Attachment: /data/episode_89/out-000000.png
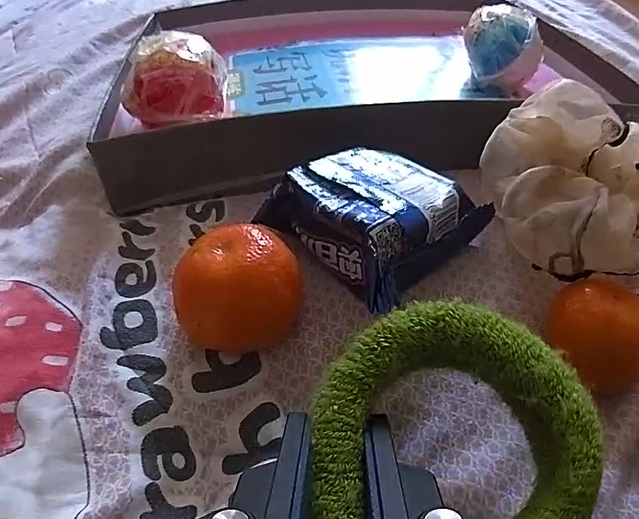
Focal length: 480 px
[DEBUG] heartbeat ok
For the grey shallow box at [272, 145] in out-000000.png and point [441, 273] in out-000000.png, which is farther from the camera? The grey shallow box at [272, 145] in out-000000.png
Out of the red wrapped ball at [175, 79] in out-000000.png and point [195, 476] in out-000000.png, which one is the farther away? The red wrapped ball at [175, 79] in out-000000.png
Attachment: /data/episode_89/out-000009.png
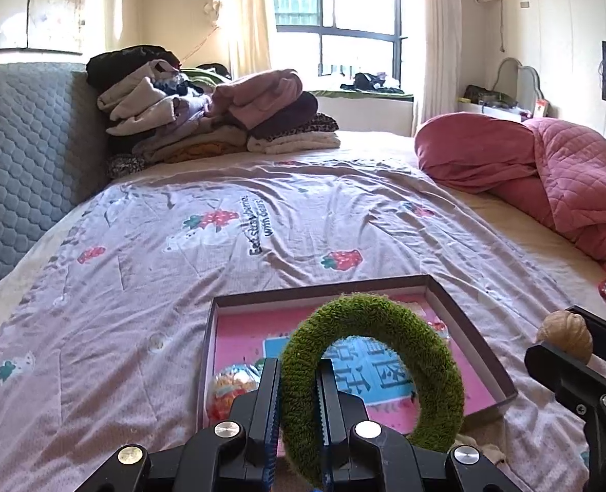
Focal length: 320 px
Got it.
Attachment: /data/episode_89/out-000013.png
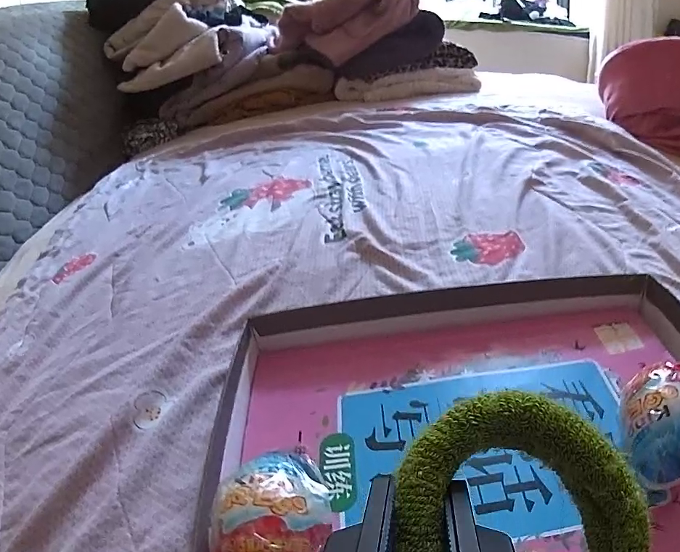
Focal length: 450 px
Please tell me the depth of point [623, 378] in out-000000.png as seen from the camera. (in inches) 4.9 in
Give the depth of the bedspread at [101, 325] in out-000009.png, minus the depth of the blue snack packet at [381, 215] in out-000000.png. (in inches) 8.9 in
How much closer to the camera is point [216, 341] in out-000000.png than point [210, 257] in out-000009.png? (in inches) 15.2 in
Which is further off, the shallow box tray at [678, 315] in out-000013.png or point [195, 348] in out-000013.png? Point [195, 348] in out-000013.png
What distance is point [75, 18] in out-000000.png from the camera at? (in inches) 17.0 in
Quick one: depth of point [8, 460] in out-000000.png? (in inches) 4.6 in
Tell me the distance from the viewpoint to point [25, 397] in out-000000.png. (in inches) 5.1 in
